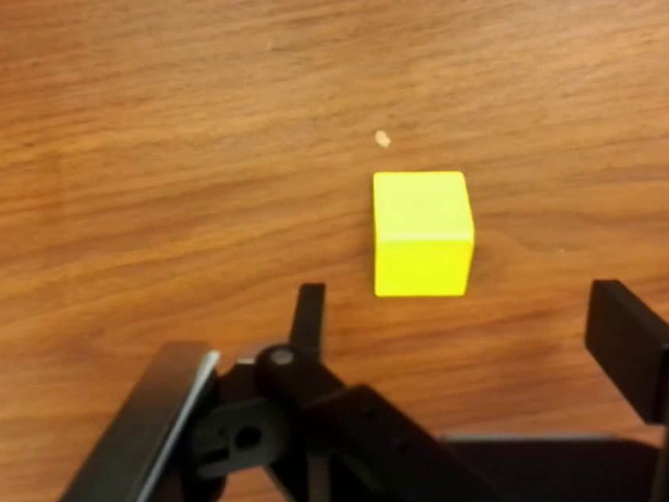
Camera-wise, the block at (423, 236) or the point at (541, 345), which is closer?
the block at (423, 236)

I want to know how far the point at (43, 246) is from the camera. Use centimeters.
The depth is 20.5 cm.

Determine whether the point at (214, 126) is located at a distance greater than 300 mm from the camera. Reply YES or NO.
NO

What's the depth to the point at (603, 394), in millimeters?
Roughly 195 mm.

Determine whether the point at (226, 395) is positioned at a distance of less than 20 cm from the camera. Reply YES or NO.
YES

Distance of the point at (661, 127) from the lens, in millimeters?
Somewhere near 186 mm.

